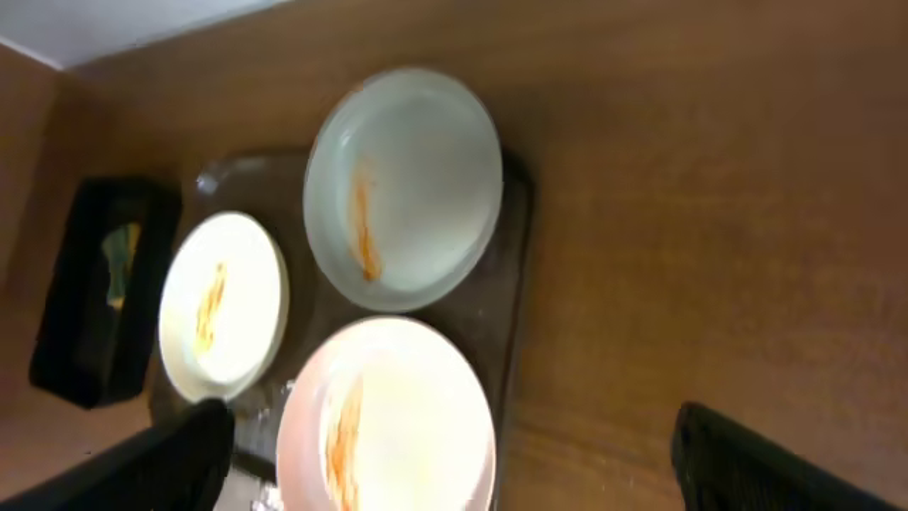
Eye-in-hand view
> Relative to my fingertips, how far to the side is the plate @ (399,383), in millimetres? Write numbers in words.
forty-one millimetres to the left
> The plate — how far ahead of the fingertips along the approach axis, in millimetres? Write numbers in words.
two hundred ten millimetres
